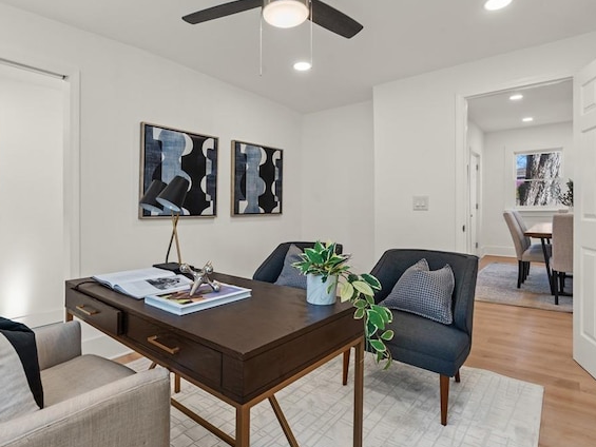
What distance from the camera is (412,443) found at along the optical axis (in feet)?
5.52

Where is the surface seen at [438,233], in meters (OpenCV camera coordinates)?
(1.33, 0.10, 3.35)

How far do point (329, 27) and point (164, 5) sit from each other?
3.73ft

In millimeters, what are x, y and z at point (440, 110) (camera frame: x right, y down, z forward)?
(1323, -1056, 3304)

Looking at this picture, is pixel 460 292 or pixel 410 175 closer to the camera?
pixel 460 292

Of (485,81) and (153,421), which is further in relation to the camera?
(485,81)

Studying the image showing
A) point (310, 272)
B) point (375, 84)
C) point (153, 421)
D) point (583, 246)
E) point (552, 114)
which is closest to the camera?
point (153, 421)

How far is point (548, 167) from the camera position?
6.95 m

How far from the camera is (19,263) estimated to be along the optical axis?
3.30 meters

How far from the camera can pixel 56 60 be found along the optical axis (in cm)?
235

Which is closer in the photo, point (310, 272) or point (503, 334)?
point (310, 272)

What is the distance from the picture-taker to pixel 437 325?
2024 millimetres

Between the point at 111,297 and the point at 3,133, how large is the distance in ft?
9.59

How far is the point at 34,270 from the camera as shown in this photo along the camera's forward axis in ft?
11.1

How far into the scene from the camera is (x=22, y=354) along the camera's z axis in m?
0.94

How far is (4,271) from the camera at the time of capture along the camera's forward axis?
3.21 meters

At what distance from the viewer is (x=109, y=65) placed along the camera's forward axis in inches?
104

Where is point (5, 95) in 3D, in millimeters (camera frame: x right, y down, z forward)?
(-2740, -1200, 3189)

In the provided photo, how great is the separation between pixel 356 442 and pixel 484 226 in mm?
7297

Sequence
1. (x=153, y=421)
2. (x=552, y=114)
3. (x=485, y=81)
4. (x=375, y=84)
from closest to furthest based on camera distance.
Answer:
(x=153, y=421), (x=485, y=81), (x=375, y=84), (x=552, y=114)

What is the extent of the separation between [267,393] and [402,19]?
2.49m

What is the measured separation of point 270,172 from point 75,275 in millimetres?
2361

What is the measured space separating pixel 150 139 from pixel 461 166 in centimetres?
275
